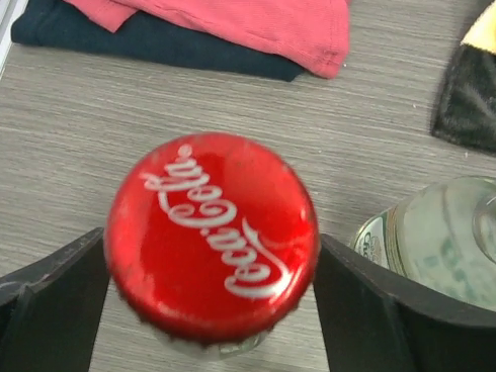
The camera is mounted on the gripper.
the beverage bottle located at x=463, y=238 left-right offset: 106 mm to the right
tool tip to the red cap: 37 mm
the beverage bottle located at x=463, y=238 camera depth: 165 mm
